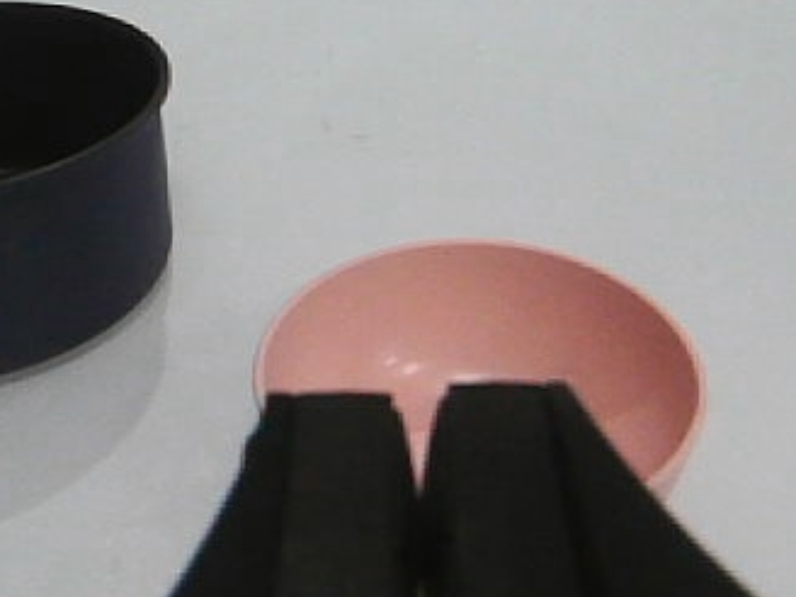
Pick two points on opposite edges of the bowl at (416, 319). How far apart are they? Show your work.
Real span ≈ 13.3 cm
Opposite edges: (259, 344), (702, 376)
Apparent span = √((702 − 259)² + (376 − 344)²) = 444 px
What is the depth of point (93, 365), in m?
0.447
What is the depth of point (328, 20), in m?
0.742
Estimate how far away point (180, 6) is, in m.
0.760
